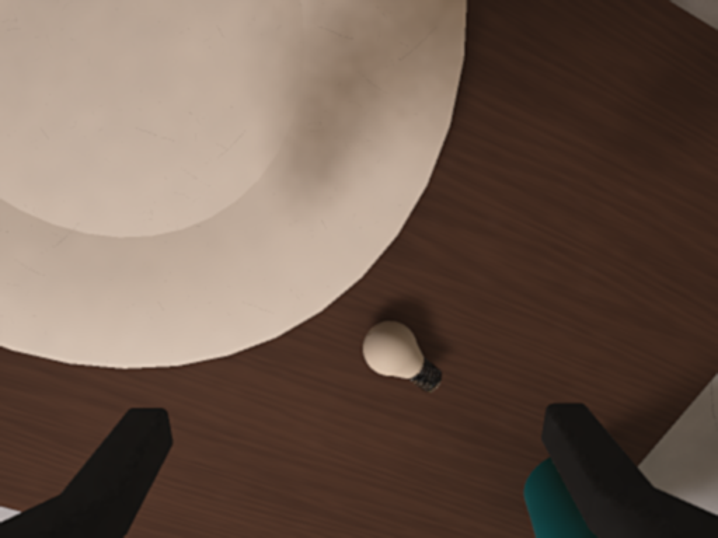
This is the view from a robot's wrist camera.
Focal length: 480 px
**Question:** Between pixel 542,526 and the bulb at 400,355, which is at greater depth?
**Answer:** It would be pixel 542,526.

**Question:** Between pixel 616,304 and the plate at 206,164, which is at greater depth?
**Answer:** It would be pixel 616,304.

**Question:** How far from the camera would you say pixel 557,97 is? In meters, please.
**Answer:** Its depth is about 0.18 meters.

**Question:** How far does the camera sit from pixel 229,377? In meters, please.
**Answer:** Maybe 0.22 meters.

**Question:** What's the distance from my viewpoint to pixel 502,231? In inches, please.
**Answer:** Estimated at 8 inches.

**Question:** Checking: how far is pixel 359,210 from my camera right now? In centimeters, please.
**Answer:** Approximately 17 centimeters.

